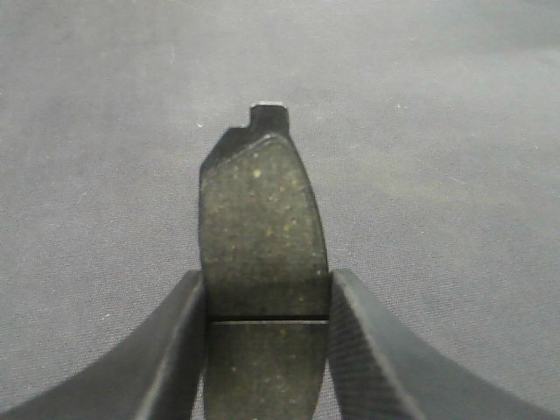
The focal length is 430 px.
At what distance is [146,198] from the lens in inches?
17.50

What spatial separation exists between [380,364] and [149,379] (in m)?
0.04

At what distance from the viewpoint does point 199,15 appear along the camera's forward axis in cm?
74.9

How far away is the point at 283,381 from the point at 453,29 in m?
0.82

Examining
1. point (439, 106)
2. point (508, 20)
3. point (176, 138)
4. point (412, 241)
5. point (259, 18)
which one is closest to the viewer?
point (412, 241)

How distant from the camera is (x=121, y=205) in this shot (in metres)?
0.44

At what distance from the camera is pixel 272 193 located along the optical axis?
0.12 metres

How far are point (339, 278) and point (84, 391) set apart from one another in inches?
2.66

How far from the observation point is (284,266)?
116 millimetres

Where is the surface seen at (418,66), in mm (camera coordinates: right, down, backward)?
(236, -197, -678)

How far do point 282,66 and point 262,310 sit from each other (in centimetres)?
57.6

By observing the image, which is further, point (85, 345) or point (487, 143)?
point (487, 143)

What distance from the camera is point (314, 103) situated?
1.922 feet

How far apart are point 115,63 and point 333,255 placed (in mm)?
428

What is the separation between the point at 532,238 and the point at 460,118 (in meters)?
0.20

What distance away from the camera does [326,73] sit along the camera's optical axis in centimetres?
64.5

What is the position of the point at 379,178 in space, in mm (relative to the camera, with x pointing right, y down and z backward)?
(126, -16, -489)

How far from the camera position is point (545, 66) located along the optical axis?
2.318 feet

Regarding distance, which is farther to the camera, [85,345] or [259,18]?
[259,18]

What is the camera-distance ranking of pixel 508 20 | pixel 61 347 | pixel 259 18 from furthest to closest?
pixel 508 20
pixel 259 18
pixel 61 347

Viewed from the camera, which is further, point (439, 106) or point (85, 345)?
point (439, 106)

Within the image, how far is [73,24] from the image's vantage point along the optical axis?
69.3 centimetres

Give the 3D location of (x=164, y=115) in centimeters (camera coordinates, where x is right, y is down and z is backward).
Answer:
(-13.0, -9.7, -54.4)
